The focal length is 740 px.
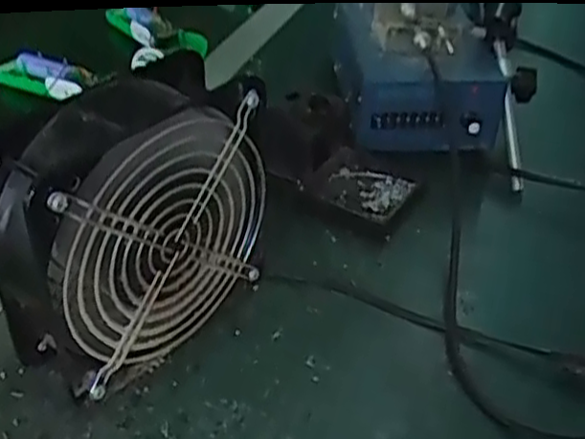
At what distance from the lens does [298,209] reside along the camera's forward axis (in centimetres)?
46.8

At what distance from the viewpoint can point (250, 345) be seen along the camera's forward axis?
1.346ft

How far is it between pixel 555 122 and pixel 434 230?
107 millimetres

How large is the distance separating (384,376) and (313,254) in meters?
0.094

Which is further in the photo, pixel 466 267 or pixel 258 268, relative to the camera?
pixel 466 267

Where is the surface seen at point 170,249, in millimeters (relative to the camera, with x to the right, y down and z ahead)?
(-59, 15, 358)

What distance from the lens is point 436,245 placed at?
479mm

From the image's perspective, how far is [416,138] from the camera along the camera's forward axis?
48.4 centimetres

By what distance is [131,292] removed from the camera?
1.159 feet

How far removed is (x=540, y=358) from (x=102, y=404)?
23.6cm

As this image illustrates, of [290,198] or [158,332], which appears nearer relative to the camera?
[158,332]

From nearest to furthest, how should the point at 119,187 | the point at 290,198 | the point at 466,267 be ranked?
the point at 119,187 < the point at 290,198 < the point at 466,267

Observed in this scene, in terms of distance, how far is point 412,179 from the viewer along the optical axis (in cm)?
48.7

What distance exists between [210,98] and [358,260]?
6.08 inches

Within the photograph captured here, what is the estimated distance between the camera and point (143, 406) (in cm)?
37.9

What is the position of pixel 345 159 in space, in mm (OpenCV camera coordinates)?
(35, -40, 496)

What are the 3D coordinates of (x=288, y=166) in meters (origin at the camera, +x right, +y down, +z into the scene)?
(-0.002, -0.033, 0.464)

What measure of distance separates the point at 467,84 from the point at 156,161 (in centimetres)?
20.6

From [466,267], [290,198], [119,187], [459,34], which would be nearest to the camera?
[119,187]

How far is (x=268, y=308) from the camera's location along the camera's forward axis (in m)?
0.429

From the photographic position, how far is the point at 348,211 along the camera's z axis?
0.474 metres

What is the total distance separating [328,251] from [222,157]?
0.438 feet

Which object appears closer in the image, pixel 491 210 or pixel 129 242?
pixel 129 242
